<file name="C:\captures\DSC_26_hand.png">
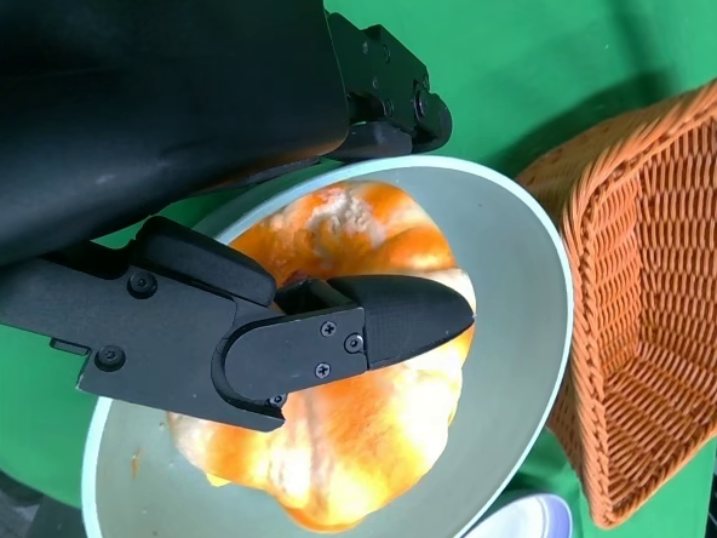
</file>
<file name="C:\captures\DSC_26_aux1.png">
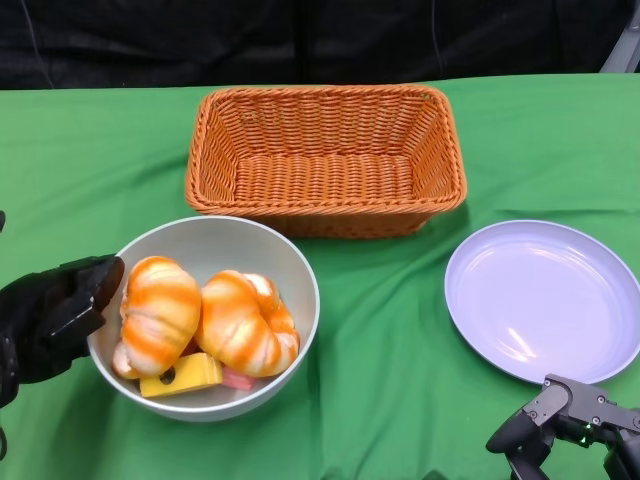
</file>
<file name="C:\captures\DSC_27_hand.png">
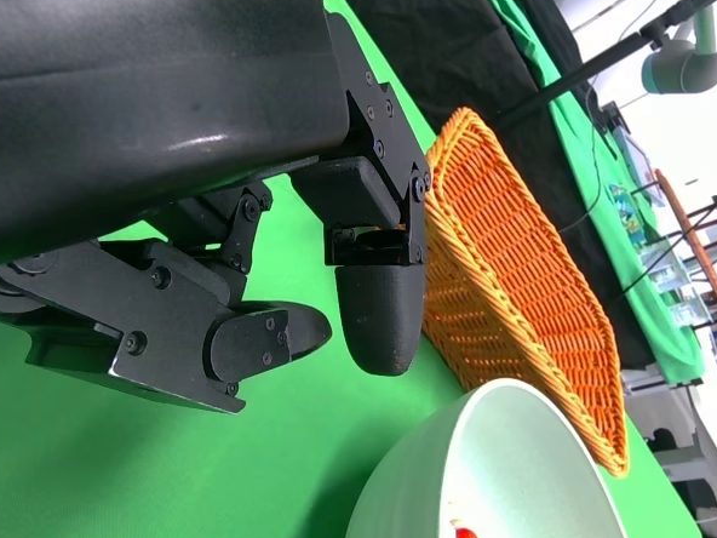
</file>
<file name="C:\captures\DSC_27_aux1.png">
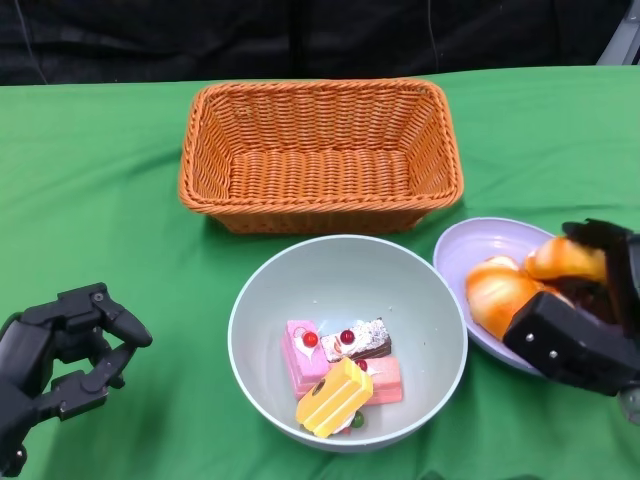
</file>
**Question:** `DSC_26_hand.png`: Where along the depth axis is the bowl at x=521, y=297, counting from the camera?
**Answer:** About 24.1 centimetres

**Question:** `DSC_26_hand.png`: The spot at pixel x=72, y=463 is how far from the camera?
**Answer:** About 22.0 centimetres

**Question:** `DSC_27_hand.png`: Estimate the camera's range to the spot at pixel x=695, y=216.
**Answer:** About 103.7 centimetres

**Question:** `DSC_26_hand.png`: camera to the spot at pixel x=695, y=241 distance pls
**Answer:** About 33.1 centimetres

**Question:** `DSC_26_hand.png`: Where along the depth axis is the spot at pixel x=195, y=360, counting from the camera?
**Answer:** About 10.3 centimetres

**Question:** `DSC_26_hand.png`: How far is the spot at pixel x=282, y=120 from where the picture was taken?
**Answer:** About 8.6 centimetres

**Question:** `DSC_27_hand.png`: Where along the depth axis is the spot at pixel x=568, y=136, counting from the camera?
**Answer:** About 78.6 centimetres

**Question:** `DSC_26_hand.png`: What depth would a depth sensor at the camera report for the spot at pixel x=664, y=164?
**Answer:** About 31.7 centimetres

